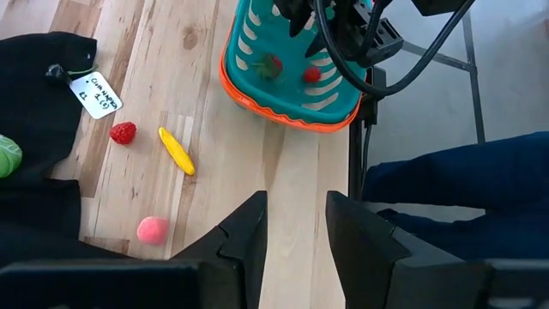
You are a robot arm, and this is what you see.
**In the camera image, which way does the gripper travel when it goes straight from the pink ball located at (153, 226) over to the lime-green ball located at (15, 154): right or left?
a) right b) left**
b) left

**Is it true that the lime-green ball located at (15, 154) is anywhere but the left half of the image?
a) yes b) no**
b) no

**A curtain is lowered over the photo from its top edge. Which of the pink ball located at (153, 226) or the lime-green ball located at (15, 154) gets covered first?
a) the pink ball b) the lime-green ball**
b) the lime-green ball

**If you index the photo as a matrix with rows counted from the top, does the white tag located at (98, 98) sit in a later row than the lime-green ball located at (15, 154)?
a) no b) yes**
a) no

**If a spotlight crossed the photo starting at the left edge, would it light the pink ball located at (153, 226) before or after lighting the centre?
a) before b) after**
a) before

